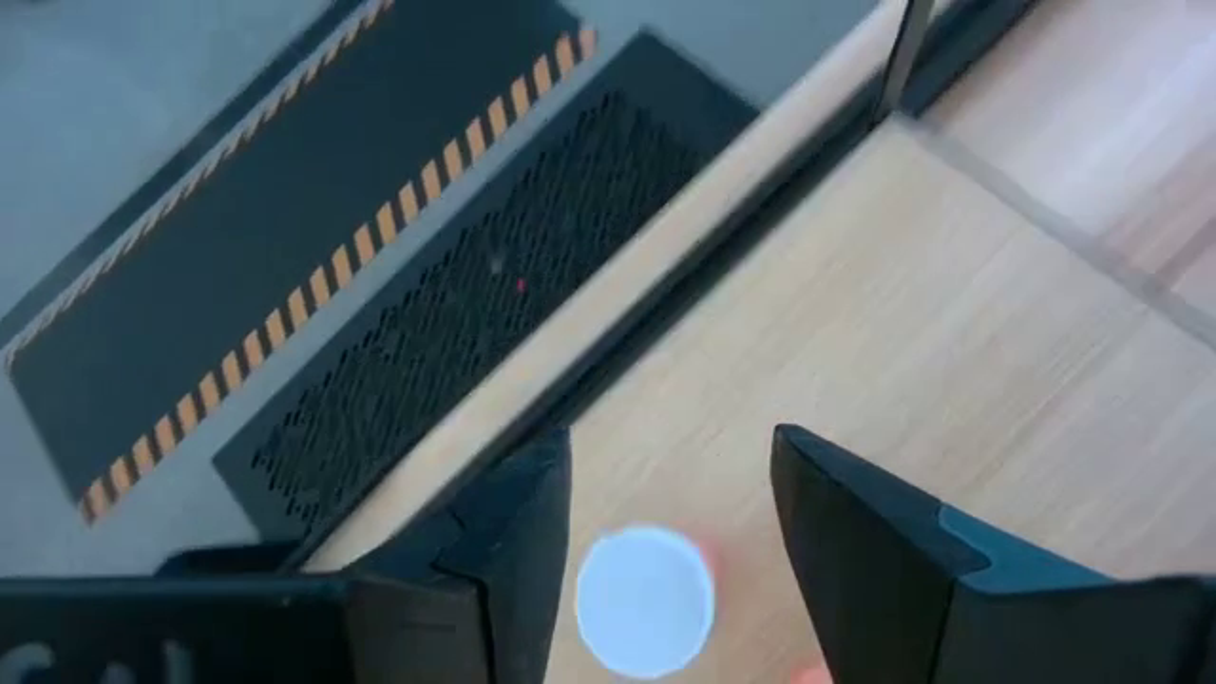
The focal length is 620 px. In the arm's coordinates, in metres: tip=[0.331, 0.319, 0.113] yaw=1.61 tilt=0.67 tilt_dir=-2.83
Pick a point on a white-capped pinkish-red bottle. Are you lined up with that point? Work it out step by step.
White-capped pinkish-red bottle: at (646, 599)
Where the gripper would land if it went straight down: (703, 485)
Error right in the image ~ -0.007 m
Error up in the image ~ -0.026 m
Image right, in the arm's axes = (cos(yaw), sin(yaw)) = (cos(1.61), sin(1.61)) = (-0.039, 0.999)
Image up, in the arm's axes = (-sin(yaw), cos(yaw)) = (-0.999, -0.039)
Move = error right * image right + error up * image up = -0.007 * (-0.039, 0.999) + (-0.026) * (-0.999, -0.039) = (0.026, -0.006) m
Goal = tip + move = (0.331, 0.319) + (0.026, -0.006) = (0.357, 0.313) m
Length of the move = sqrt(0.026**2 + (-0.006)**2) = 0.027 m
Lined up (within 0.02 m)? 0.027 >= 0.02, so no
